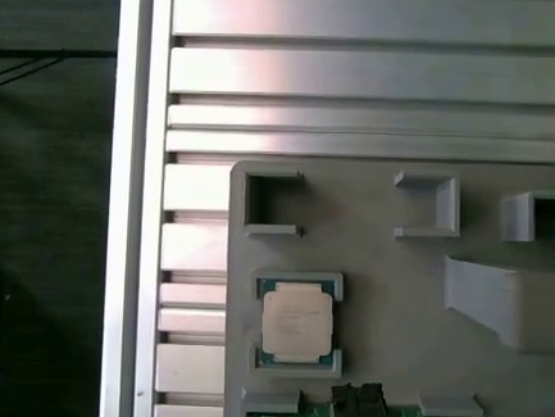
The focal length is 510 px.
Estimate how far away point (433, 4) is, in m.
0.344
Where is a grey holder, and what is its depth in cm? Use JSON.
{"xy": [535, 309], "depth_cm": 18.9}
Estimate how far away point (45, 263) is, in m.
1.183
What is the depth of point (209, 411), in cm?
33.2
